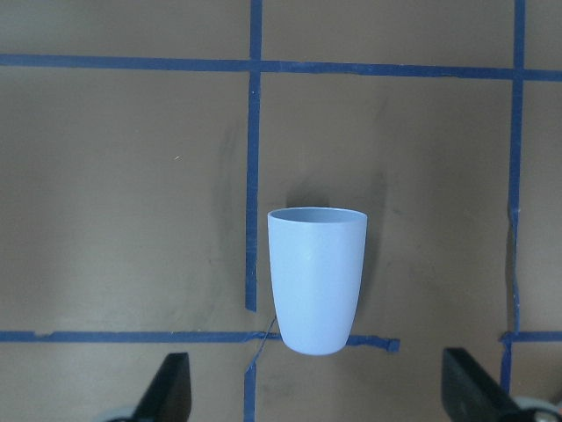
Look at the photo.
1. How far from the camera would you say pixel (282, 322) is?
12.5 inches
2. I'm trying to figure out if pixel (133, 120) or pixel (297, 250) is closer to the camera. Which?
Pixel (297, 250)
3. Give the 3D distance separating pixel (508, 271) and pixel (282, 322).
8.5 inches
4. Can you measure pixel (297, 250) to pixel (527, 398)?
11.0 inches
